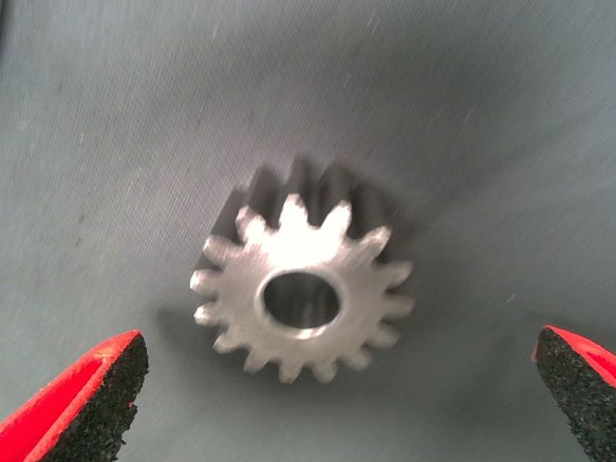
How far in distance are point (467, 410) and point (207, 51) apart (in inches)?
4.85

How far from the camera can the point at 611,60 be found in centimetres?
8.0

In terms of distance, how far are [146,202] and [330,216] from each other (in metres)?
0.050

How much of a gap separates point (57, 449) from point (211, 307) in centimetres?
3.3

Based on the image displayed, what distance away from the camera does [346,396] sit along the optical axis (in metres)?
0.123

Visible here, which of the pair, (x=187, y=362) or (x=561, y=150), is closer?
(x=561, y=150)

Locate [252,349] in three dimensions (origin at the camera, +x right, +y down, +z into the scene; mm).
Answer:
(-11, 24, 82)

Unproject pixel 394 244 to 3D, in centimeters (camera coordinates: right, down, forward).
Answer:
(2.1, 0.3, 9.9)

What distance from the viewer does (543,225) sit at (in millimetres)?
96

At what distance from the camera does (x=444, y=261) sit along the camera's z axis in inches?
3.97

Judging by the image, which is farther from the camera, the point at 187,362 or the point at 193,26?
the point at 187,362

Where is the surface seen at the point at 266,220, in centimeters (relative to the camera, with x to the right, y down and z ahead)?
(-0.8, -0.2, 7.8)

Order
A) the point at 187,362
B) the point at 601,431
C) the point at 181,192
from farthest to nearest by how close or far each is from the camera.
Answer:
the point at 187,362 → the point at 181,192 → the point at 601,431

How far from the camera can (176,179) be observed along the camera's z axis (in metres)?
0.093

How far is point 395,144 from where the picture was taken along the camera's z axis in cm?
8.8

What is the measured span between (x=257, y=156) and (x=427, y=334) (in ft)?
0.216

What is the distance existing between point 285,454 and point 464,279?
0.086 m

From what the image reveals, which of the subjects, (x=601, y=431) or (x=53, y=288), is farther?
(x=53, y=288)

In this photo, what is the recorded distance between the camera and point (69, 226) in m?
0.099

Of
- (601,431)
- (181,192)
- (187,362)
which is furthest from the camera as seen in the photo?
(187,362)

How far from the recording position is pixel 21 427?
6.2 centimetres

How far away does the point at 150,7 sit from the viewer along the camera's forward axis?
7.8 cm

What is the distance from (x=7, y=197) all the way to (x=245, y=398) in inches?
3.32
